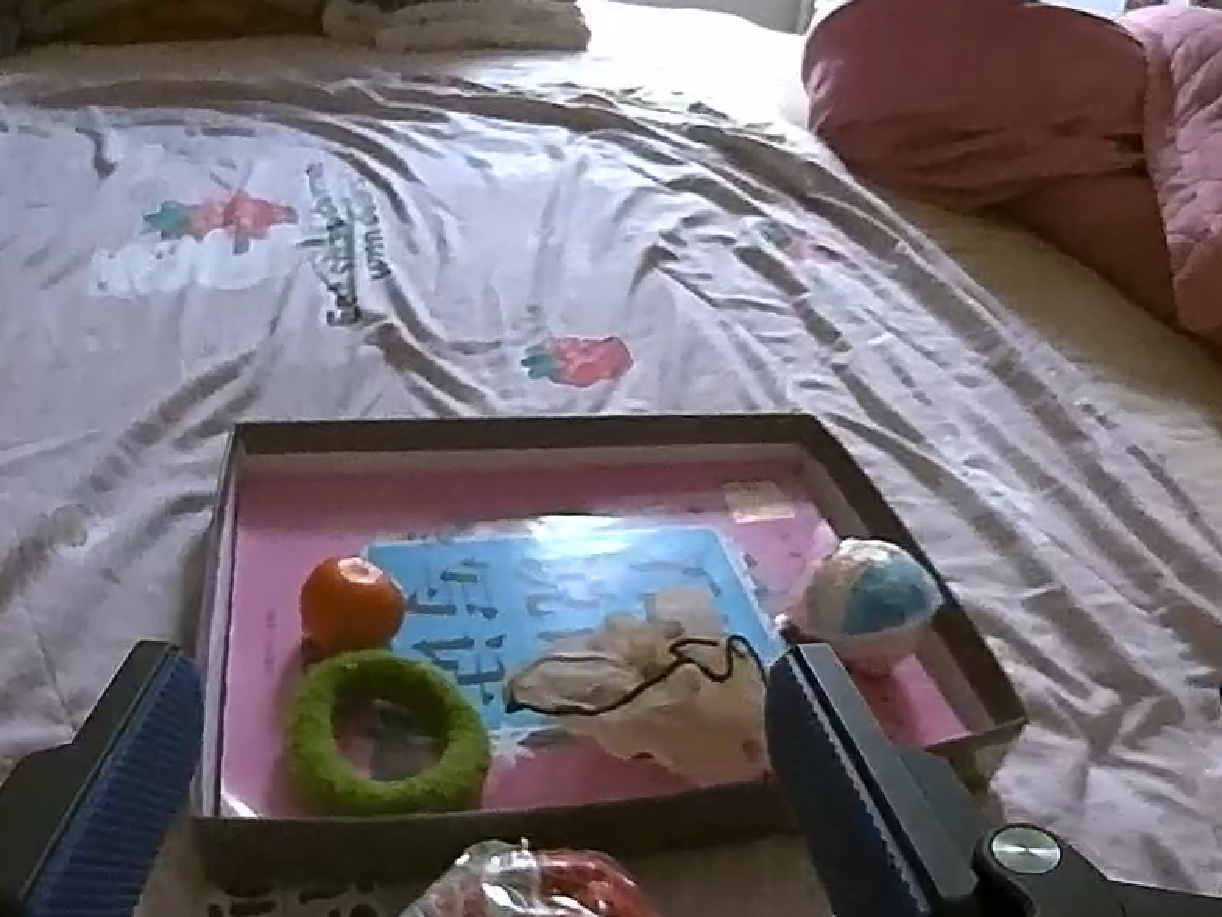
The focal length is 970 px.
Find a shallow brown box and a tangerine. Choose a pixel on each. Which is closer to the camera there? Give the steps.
Shallow brown box: pixel (510, 435), depth ≈ 47.8 cm
Tangerine: pixel (354, 602), depth ≈ 35.7 cm
Compare the depths: 35.7 < 47.8
Closer to the camera: tangerine
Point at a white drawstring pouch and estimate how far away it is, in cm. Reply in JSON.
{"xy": [650, 701], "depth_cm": 29.3}
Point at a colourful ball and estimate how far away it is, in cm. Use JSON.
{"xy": [868, 602], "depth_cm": 34.1}
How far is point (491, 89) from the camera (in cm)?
102.3
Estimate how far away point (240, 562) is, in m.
0.41
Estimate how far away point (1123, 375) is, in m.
0.66
